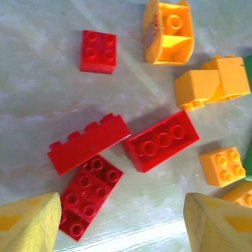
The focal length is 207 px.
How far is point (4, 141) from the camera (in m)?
0.170
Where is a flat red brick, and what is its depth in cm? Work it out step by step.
Position in the image: (85, 197)
Opposite edges: (61, 230), (107, 161)
Size in pixels = √((107 − 61)² + (230 − 161)²) = 83 px
Real size ≈ 6.3 cm
Distance from the camera = focal length × real size ÷ size in pixels = 207 × 6.3 ÷ 83 = 15.7 cm
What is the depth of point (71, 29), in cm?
20.0
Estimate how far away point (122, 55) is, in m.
0.209
